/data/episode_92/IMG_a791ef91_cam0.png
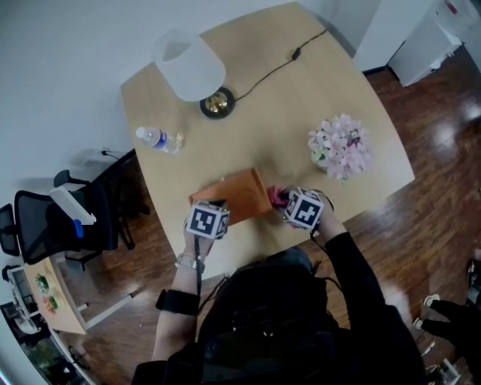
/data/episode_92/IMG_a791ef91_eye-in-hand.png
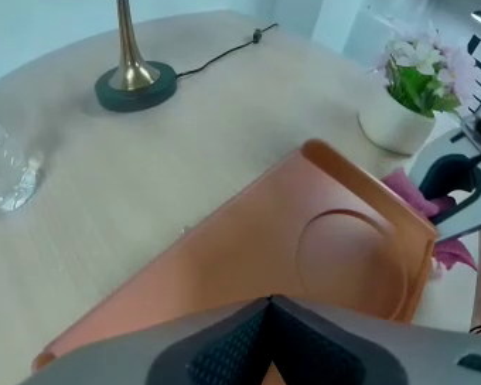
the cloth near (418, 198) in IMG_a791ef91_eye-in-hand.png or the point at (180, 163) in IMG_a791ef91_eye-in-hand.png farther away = the point at (180, 163) in IMG_a791ef91_eye-in-hand.png
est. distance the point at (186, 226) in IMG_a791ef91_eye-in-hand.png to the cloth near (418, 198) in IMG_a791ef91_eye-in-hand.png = 21.6 cm
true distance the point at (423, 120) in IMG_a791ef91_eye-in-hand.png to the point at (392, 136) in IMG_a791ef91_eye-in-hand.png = 5.6 cm
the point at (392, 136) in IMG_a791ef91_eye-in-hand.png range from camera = 28.5 cm
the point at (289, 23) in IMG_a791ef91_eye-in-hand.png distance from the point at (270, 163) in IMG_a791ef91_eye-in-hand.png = 103.9 cm
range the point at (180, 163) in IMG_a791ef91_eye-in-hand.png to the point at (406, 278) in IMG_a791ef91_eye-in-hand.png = 24.4 cm
